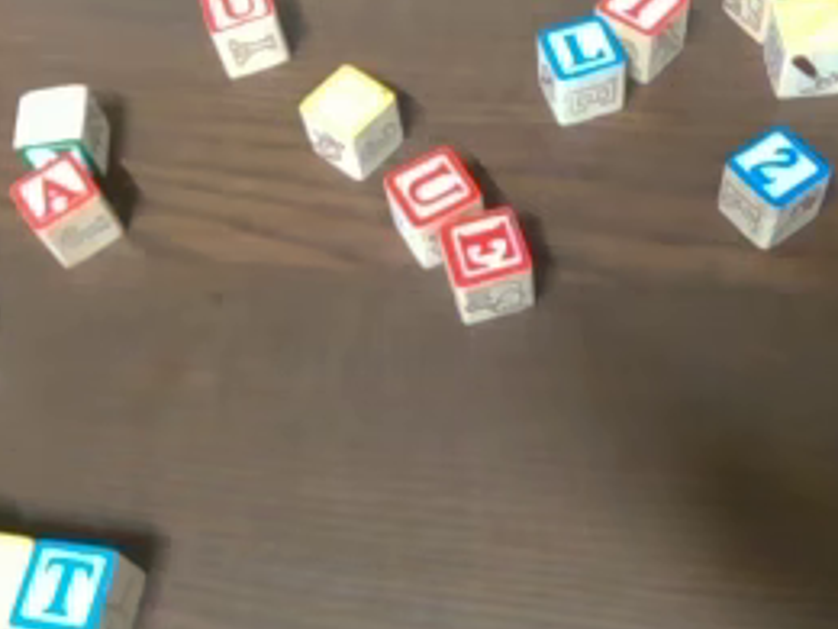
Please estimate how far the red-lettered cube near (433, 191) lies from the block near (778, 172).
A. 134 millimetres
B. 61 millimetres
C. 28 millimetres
A.
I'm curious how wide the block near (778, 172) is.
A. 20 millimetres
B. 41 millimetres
B.
